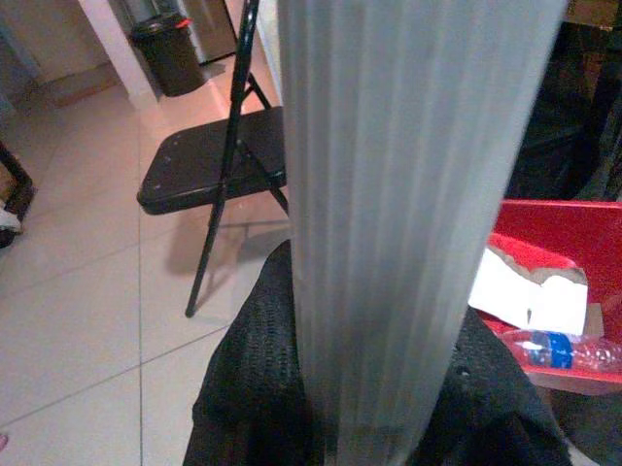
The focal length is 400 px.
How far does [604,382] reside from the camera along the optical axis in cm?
42.1

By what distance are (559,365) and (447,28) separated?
0.50 m

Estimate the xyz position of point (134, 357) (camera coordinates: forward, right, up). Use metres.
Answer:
(1.003, -0.456, -0.319)

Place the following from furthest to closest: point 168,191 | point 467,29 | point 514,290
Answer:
point 168,191 → point 514,290 → point 467,29

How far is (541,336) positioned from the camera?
460mm

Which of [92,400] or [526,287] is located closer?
[526,287]

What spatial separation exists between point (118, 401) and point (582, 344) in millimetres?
943

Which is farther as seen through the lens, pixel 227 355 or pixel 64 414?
pixel 64 414

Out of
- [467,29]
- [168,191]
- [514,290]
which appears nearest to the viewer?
[467,29]

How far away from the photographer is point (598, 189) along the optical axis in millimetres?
927

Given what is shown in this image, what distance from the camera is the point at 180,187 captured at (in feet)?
2.90

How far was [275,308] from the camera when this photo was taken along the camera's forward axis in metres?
0.06

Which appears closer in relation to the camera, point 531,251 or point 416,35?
point 416,35

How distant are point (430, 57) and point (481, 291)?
1.706ft

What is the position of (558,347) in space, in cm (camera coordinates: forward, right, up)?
(44.3, 28.6, -13.0)

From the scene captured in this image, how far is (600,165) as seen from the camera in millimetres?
901

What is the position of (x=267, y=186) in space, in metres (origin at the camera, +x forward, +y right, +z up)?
(0.830, -0.092, 0.101)

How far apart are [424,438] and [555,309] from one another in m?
0.53

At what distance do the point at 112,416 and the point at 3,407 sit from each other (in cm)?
32.3

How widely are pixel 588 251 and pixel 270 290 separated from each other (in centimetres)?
61.6

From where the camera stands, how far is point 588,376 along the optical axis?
42.3 centimetres

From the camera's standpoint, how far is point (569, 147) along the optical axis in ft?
3.03

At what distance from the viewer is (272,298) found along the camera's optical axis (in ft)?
0.22
